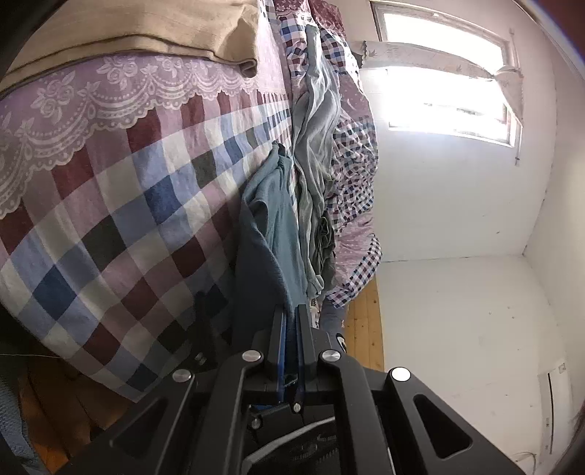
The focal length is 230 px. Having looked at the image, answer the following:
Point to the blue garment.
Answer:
[269, 219]

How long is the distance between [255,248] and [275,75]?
478mm

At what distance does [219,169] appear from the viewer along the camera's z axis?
175mm

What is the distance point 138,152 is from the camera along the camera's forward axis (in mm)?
100

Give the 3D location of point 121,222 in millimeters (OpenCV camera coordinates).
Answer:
(-97, -18, 105)

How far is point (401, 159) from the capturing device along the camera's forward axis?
129.6 cm

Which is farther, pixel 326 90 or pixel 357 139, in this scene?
pixel 357 139

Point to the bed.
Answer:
(110, 183)

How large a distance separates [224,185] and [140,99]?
0.11 m

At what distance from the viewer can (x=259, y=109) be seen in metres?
0.23

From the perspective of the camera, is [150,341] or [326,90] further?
[326,90]

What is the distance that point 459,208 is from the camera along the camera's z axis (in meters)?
1.41

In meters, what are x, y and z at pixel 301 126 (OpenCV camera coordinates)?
(0.040, -0.364, 0.571)

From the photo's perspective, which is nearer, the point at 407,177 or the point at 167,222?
the point at 167,222

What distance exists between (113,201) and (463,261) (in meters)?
2.38

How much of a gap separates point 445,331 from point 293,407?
166.0 centimetres

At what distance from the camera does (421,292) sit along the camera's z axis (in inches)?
62.13

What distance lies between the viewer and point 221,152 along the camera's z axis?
174mm

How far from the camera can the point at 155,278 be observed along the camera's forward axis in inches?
5.38
